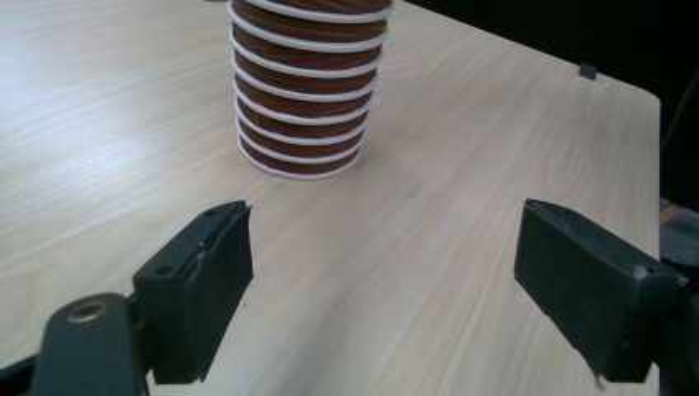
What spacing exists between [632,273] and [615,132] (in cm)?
37.1

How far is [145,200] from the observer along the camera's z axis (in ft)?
0.648

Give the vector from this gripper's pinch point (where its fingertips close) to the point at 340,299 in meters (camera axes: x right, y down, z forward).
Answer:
(-0.014, 0.041, 0.059)

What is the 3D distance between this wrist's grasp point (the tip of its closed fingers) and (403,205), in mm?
116

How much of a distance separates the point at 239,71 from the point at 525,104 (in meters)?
0.291

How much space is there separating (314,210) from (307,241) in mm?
24

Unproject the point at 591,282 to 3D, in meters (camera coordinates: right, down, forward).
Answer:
(0.045, 0.016, 0.066)

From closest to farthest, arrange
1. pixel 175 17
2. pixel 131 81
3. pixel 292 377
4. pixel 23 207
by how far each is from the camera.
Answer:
pixel 292 377 → pixel 23 207 → pixel 131 81 → pixel 175 17

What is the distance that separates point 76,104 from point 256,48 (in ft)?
0.520

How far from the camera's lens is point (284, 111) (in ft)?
0.644

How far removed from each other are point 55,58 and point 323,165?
0.804 feet

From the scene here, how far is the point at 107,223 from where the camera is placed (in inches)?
7.19

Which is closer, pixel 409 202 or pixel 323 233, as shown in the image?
pixel 323 233

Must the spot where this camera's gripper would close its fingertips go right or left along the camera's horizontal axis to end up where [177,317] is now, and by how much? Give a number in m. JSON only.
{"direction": "left", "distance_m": 0.042}

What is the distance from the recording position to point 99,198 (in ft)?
0.633

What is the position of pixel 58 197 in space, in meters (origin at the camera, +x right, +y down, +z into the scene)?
(-0.155, -0.001, 0.189)

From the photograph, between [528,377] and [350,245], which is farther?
[350,245]

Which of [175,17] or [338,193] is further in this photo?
[175,17]

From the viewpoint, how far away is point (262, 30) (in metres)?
0.170

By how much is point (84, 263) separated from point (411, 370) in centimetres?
15.6

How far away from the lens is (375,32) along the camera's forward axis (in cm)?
18.4

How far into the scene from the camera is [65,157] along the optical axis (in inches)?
8.26

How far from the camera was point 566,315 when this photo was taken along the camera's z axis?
0.073m

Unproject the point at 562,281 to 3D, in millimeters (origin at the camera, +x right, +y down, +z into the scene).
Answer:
(44, 17, 73)

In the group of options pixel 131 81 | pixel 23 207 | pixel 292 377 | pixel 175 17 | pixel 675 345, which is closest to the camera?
pixel 675 345

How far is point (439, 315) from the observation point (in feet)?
0.573

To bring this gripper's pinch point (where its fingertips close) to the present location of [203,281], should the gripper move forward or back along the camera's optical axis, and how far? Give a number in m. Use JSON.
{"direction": "back", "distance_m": 0.040}
